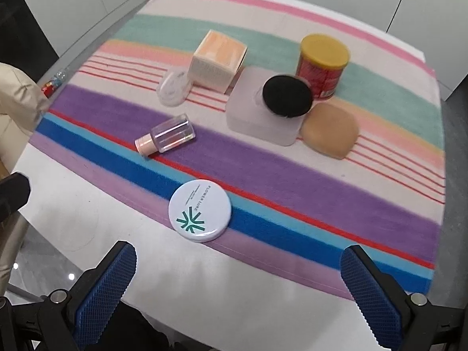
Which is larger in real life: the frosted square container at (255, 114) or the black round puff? The frosted square container.
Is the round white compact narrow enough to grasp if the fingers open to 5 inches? Yes.
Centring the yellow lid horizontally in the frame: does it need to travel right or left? Left.
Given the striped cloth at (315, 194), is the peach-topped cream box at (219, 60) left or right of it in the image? Left.
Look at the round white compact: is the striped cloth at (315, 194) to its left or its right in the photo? Right.
